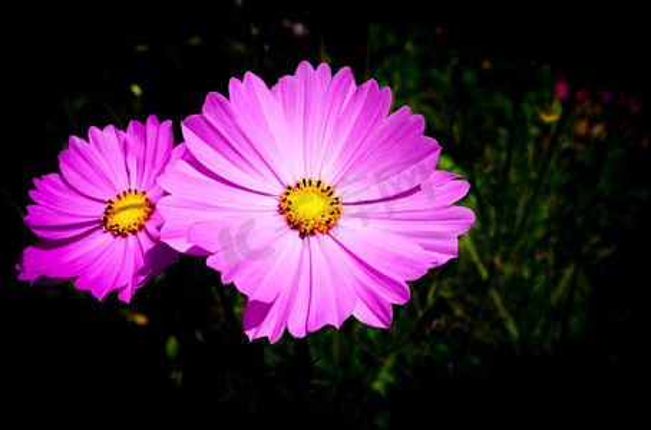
3D dist the pink petal near (202, 202) to the flower disc floret near (310, 207): 0.030 m
the pink petal near (202, 202) camera depth: 0.128 m
extra camera distance the spot at (53, 351) compared to the spot at (390, 188): 0.058 m
